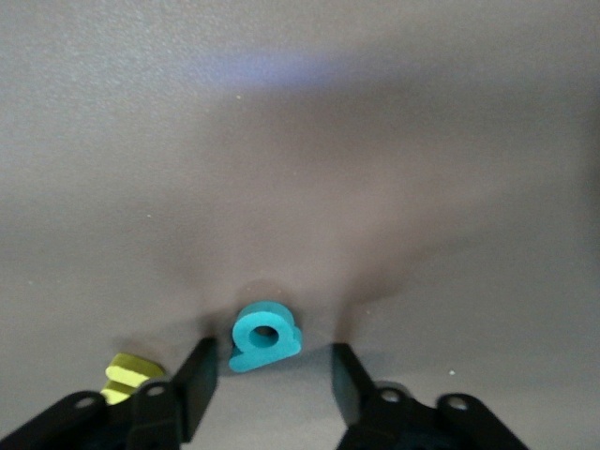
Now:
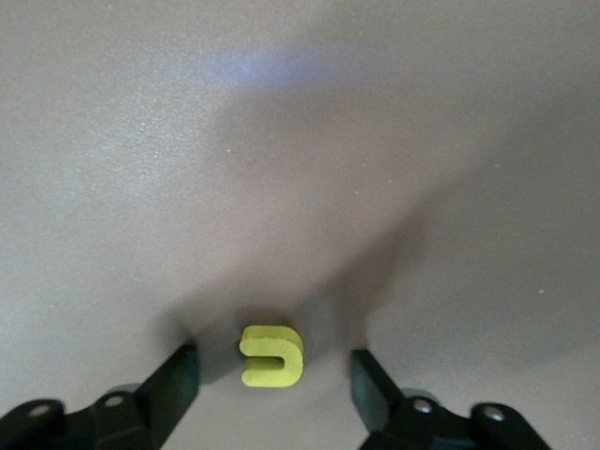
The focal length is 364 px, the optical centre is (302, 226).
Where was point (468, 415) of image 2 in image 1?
on the gripper
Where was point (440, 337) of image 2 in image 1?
[279, 413]
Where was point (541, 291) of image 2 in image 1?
hidden
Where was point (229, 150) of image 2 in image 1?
[148, 215]
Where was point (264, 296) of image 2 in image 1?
[143, 336]
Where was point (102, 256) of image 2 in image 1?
[1, 252]
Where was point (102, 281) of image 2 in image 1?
out of view
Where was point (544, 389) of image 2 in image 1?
out of view
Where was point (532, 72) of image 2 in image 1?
[419, 258]
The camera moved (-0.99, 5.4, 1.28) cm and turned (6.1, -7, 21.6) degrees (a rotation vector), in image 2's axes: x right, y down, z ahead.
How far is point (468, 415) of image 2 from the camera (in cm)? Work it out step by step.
In image 1: it moves with the camera, so can't triangulate
Depth by eye ≈ 10.0 cm
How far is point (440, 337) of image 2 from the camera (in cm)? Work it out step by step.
In image 1: (279, 413)
Lens distortion: small
With the camera's turn undone = (279, 413) rotated by (-6.1, 7, -21.6) degrees = (406, 453)
Parallax in y = 453 − 337 = 116 px
Pixels from centre = 453 − 226 = 227 px
Depth = (focal length × move down − pixels from centre × move ahead) ÷ parallax = (364 × 5.4 − 227 × 1.28) ÷ 116 = (1965.6 − 290.56) ÷ 116 = 1675.04 ÷ 116 = 14.4 cm
